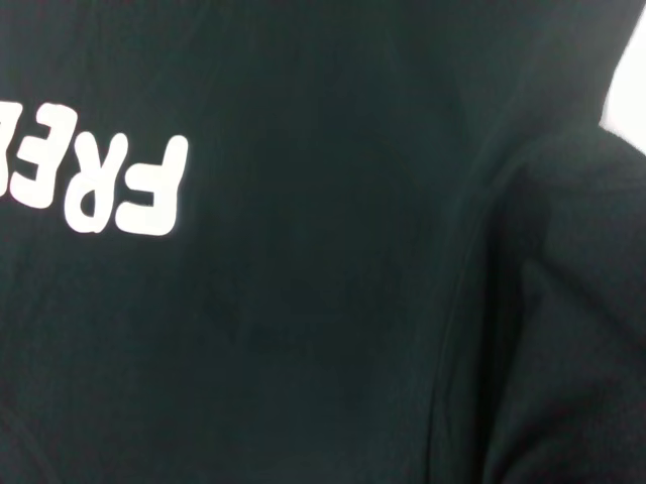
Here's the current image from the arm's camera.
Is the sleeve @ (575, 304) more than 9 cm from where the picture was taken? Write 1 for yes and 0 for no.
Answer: 1
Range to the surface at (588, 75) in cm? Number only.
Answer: 20.1
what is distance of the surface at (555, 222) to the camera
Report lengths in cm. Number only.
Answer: 20.0
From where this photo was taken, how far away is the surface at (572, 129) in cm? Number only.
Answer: 19.5
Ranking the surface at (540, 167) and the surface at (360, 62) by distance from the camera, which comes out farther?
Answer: surface at (360, 62)
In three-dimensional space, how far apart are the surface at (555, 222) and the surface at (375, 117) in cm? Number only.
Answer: 7.9
